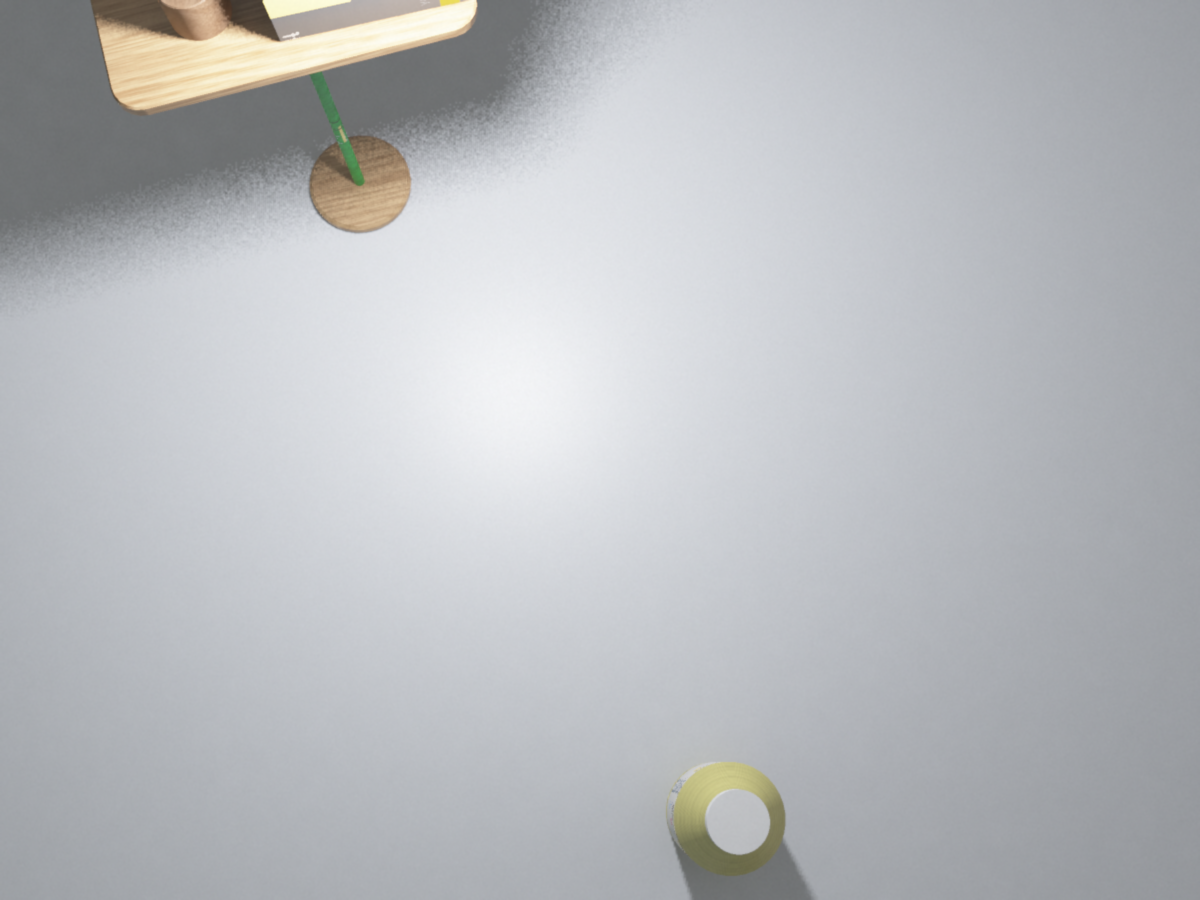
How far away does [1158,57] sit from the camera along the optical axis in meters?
0.931

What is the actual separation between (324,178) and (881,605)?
429mm

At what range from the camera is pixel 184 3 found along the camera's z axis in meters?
0.639

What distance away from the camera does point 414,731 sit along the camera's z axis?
33.09 inches

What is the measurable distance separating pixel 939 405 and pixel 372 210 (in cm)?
36.8

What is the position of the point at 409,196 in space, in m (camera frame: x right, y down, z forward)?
(-0.119, -0.158, 0.908)

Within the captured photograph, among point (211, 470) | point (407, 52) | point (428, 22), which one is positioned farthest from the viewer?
point (407, 52)

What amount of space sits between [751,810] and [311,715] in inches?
11.13

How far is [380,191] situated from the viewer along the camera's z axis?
902 millimetres

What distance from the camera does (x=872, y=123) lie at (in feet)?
3.022

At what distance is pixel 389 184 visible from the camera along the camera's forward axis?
0.903m

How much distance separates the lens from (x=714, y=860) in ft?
2.358

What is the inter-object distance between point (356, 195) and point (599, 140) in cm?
15.6

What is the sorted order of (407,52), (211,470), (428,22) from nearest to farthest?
(428,22) < (211,470) < (407,52)

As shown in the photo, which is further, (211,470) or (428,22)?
(211,470)

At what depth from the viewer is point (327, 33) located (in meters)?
0.669

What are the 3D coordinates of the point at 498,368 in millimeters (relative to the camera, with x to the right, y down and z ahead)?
(-62, -50, 887)

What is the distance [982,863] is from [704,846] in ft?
0.666

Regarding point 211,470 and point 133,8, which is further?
point 211,470

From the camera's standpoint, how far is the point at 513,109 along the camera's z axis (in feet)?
3.027

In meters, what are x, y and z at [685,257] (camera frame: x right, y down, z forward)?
(0.053, -0.119, 0.902)

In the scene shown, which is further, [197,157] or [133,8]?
[197,157]

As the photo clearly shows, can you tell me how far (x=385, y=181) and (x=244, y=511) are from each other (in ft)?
0.726
